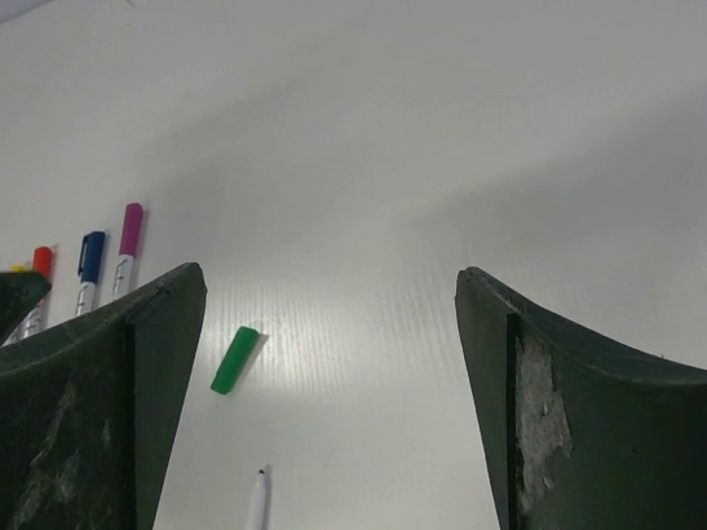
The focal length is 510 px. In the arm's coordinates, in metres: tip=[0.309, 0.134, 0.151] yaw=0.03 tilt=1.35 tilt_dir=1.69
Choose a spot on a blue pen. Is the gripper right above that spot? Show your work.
Blue pen: pixel (91, 255)
Spot straight below the gripper: (442, 359)
Offset right in the image: about -0.254 m
Offset up in the image: about 0.089 m
Image right, in the arm's axes = (cos(yaw), sin(yaw)) = (cos(0.03), sin(0.03)) = (1.000, 0.030)
Image up, in the arm's axes = (-sin(yaw), cos(yaw)) = (-0.030, 1.000)
Move = offset right * image right + offset up * image up = -0.254 * (1.000, 0.030) + 0.089 * (-0.030, 1.000) = (-0.257, 0.081) m
New position = tip + move = (0.309, 0.134) + (-0.257, 0.081) = (0.052, 0.215) m
Distance to move = sqrt((-0.257)^2 + 0.081^2) = 0.269 m
Lined up (within 0.02 m)? 0.269 >= 0.02, so no
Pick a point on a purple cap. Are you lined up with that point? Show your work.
Purple cap: pixel (128, 246)
Spot straight below the gripper: (442, 359)
Offset right in the image: about -0.221 m
Offset up in the image: about 0.092 m
Image right, in the arm's axes = (cos(yaw), sin(yaw)) = (cos(0.03), sin(0.03)) = (1.000, 0.030)
Image up, in the arm's axes = (-sin(yaw), cos(yaw)) = (-0.030, 1.000)
Move = offset right * image right + offset up * image up = -0.221 * (1.000, 0.030) + 0.092 * (-0.030, 1.000) = (-0.224, 0.085) m
New position = tip + move = (0.309, 0.134) + (-0.224, 0.085) = (0.085, 0.219) m
Distance to move = sqrt((-0.224)^2 + 0.085^2) = 0.240 m
Lined up (within 0.02 m)? 0.240 >= 0.02, so no
